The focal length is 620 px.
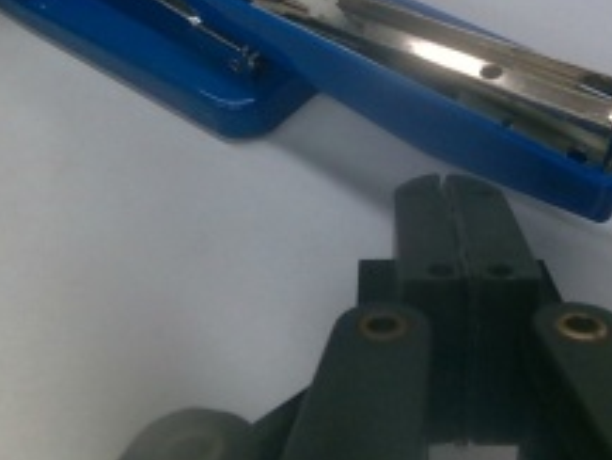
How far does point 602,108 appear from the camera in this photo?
0.099 m

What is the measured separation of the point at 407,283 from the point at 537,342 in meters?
0.017

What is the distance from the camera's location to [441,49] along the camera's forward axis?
4.59 inches

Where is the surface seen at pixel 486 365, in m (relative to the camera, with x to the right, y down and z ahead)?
(0.022, 0.017, 0.074)

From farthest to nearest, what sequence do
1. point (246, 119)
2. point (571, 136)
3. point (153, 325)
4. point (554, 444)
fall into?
point (246, 119) → point (153, 325) → point (571, 136) → point (554, 444)

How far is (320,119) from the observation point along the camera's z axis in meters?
0.158

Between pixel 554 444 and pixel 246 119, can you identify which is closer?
pixel 554 444

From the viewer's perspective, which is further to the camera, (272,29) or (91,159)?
(91,159)

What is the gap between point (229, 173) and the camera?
0.151m

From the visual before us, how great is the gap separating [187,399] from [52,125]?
0.086 metres

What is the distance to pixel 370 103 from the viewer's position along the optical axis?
128 millimetres

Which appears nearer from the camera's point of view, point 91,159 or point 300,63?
point 300,63

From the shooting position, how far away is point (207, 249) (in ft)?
0.457

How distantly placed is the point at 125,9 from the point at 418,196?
11.0 centimetres

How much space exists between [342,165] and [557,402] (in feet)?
0.316

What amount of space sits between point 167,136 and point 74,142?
2.3cm

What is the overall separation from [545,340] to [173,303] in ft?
0.284

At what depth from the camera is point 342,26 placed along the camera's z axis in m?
0.128

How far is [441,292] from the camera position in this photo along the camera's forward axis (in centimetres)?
7.5

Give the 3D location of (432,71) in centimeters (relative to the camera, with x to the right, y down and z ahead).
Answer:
(2.5, -3.1, 11.5)

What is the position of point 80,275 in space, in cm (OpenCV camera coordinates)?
(-4.7, 0.9, 13.9)

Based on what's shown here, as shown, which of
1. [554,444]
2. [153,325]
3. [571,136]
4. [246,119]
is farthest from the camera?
[246,119]

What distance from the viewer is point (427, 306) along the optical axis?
2.96 inches
